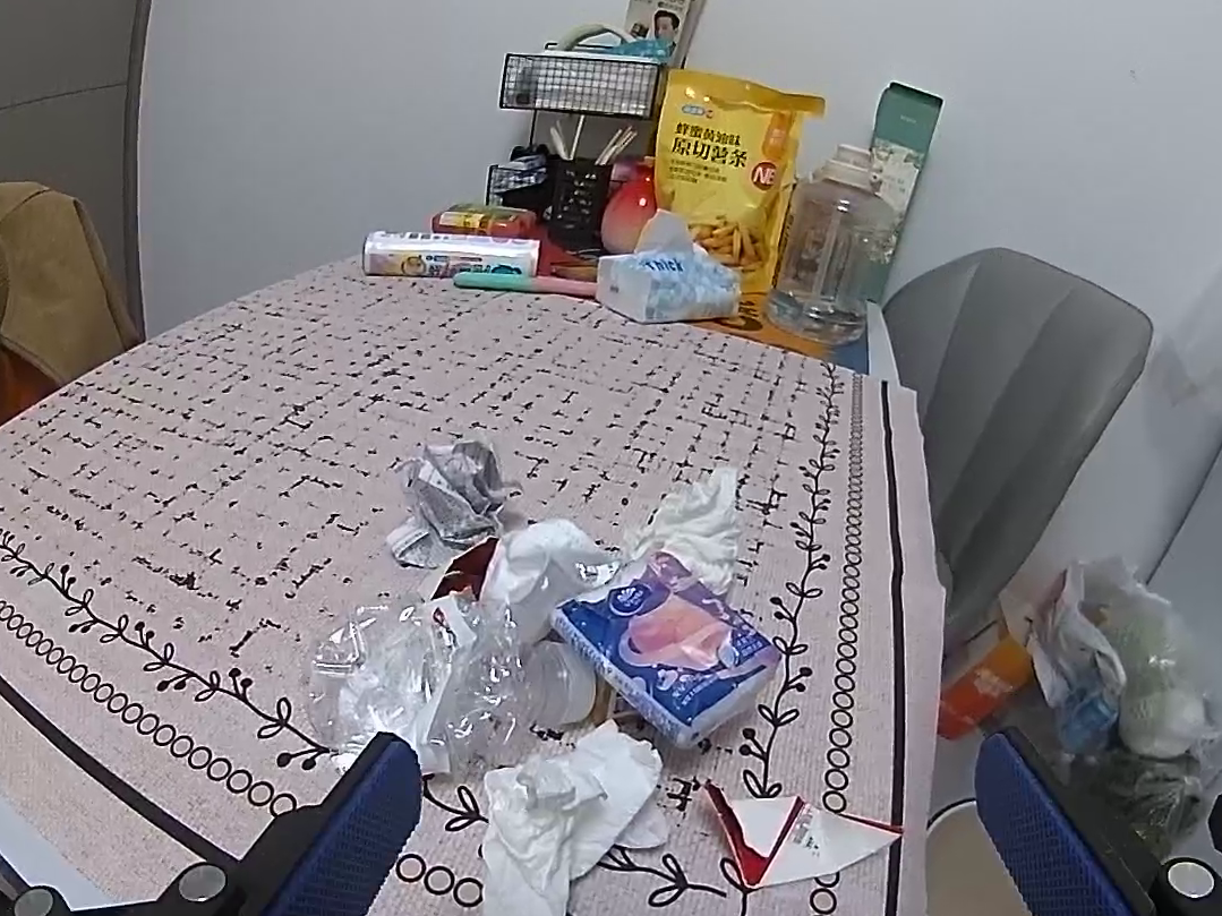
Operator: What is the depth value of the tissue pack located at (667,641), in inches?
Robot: That's 9.7 inches.
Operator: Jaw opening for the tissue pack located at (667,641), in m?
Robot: 0.066 meters, roughly.
